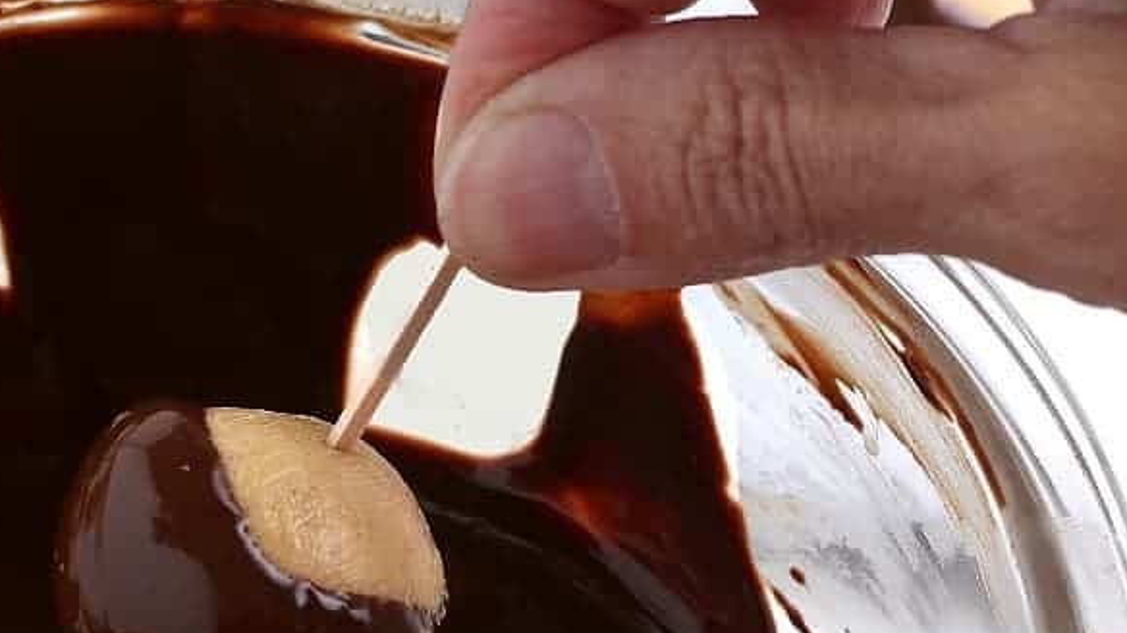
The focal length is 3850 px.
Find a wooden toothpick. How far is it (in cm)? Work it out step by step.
Location: (392, 357)
Endpoints: (334, 448), (456, 261)
Apparent size = √((456 - 334)² + (448 - 261)²) = 223 px
True size ≈ 1.9 cm
Distance from the camera = focal length · true size / apparent size = 3850 · 1.9 / 223 = 32.8 cm
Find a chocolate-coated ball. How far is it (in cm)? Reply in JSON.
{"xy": [246, 577], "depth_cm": 32.2}
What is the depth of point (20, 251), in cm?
37.4
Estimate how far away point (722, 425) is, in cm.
36.7
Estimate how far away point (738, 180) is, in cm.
28.8
